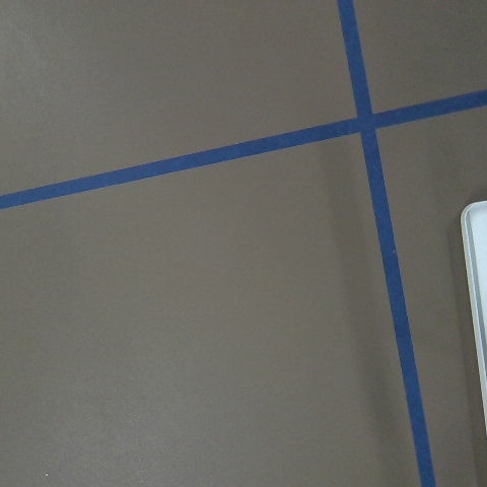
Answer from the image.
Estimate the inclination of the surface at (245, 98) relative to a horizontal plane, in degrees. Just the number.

0

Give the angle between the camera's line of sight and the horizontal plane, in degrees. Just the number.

82

